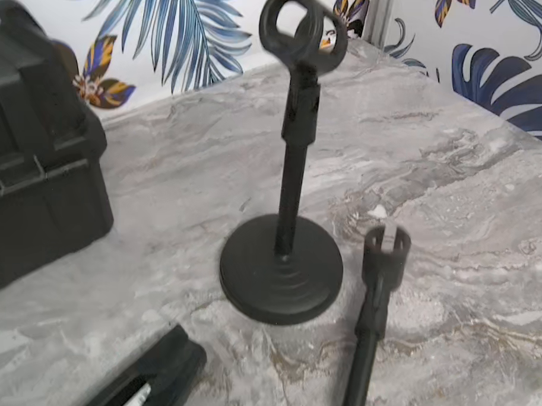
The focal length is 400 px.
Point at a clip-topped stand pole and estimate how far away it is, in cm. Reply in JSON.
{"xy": [282, 269], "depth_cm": 35.5}
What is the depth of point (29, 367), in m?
0.297
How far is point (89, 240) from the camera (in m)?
0.373
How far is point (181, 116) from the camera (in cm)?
52.3
